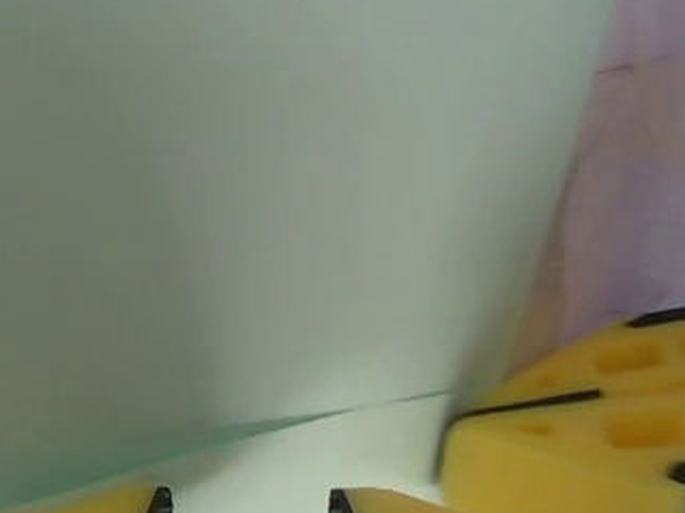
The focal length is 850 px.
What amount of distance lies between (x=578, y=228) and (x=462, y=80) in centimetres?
4.3

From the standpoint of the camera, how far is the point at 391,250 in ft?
0.37

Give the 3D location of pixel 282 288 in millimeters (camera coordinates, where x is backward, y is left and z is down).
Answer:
(-101, 7, 4)

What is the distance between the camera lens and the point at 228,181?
0.09 m

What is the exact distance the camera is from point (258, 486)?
109 millimetres

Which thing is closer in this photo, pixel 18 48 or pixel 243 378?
pixel 18 48

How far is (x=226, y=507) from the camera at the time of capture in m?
0.11

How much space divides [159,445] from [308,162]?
1.43 inches

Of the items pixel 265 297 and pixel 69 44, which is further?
pixel 265 297

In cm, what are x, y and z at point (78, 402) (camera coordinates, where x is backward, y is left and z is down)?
(-8.5, 2.7, 1.5)

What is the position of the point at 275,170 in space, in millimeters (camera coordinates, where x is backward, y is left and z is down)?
(-94, 8, -10)

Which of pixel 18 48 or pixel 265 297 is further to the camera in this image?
pixel 265 297

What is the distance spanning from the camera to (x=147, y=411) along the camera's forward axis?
0.302 ft

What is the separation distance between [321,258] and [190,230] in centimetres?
2.0

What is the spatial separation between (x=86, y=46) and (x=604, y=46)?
8.6 cm

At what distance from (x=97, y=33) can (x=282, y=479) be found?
6.4 centimetres

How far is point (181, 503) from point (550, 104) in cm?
7.6

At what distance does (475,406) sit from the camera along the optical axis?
0.450 ft

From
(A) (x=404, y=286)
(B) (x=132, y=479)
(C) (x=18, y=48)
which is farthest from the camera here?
(A) (x=404, y=286)

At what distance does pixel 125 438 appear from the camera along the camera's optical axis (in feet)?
0.30

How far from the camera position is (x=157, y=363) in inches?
3.58

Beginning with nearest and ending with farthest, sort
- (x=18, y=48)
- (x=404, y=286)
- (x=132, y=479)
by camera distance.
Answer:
1. (x=18, y=48)
2. (x=132, y=479)
3. (x=404, y=286)

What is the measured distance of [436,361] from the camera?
12.7cm
